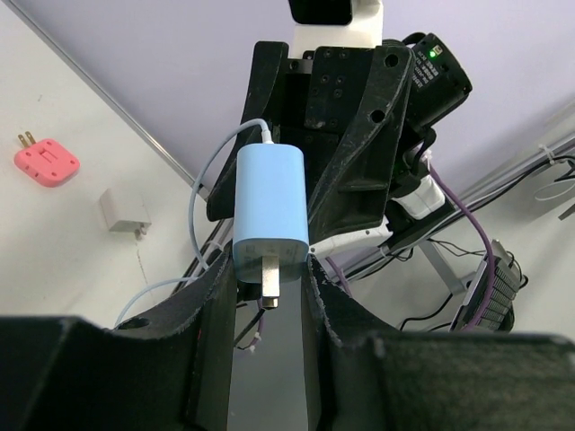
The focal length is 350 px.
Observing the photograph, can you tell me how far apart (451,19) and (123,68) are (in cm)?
60.7

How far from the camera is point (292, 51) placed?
231mm

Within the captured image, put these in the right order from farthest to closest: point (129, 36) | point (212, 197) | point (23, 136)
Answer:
point (129, 36)
point (23, 136)
point (212, 197)

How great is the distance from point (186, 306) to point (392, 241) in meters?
0.502

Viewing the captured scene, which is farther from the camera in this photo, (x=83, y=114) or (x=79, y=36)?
(x=79, y=36)

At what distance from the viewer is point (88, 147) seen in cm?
54.0

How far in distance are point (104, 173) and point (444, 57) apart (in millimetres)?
487

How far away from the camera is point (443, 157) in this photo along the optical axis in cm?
69.7

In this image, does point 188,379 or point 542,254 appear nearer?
point 188,379

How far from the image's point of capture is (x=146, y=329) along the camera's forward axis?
67 millimetres

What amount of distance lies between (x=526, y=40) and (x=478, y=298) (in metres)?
0.439

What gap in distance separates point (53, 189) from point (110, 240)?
96 millimetres

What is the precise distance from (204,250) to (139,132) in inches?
10.80

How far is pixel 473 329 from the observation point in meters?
0.564

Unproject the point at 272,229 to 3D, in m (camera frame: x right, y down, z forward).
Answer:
(-0.005, 0.004, 0.126)

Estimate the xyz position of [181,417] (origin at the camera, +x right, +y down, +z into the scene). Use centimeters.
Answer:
(-2.2, 4.2, 7.2)

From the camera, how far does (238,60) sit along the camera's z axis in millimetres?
650

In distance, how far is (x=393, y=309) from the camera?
94.3 centimetres

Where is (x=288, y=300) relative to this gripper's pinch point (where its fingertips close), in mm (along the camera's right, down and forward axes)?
(11, 153, 581)

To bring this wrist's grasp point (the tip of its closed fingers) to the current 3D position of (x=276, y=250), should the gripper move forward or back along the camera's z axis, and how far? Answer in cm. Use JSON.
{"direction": "back", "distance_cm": 2.0}

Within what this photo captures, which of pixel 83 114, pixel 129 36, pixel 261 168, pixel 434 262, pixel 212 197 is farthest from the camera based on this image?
pixel 434 262

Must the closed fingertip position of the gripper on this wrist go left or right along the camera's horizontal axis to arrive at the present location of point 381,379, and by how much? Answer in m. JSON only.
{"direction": "right", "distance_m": 0.017}

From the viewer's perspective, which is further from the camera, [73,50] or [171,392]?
[73,50]

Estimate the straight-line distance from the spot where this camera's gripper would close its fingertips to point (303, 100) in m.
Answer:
0.123

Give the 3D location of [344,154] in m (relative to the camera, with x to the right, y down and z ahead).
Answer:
(0.029, -0.031, 0.174)

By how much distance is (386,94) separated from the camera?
184mm

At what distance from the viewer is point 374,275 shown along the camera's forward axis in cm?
90.7
